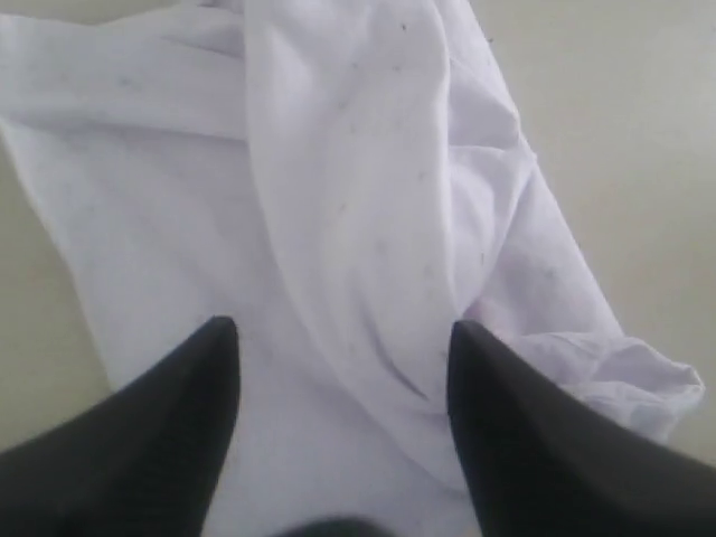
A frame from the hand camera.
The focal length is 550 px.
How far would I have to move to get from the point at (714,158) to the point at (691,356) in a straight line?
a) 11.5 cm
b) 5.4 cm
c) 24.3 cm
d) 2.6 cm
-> a) 11.5 cm
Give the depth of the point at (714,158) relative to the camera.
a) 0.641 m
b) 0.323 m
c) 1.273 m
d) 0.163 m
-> b) 0.323 m
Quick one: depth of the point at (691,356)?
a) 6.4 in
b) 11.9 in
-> b) 11.9 in
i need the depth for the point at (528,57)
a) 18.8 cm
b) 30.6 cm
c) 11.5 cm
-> b) 30.6 cm
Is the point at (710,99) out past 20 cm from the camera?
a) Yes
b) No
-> a) Yes
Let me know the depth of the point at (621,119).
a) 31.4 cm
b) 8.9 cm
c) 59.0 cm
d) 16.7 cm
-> a) 31.4 cm
